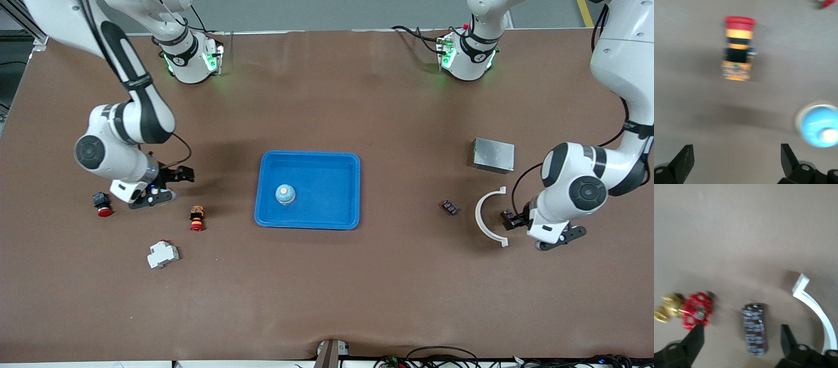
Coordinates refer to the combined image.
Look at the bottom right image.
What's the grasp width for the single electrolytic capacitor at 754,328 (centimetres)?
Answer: 2.5 cm
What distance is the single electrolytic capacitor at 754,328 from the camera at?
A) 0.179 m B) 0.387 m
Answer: A
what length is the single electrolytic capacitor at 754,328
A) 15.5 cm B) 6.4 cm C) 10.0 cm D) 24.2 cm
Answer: B
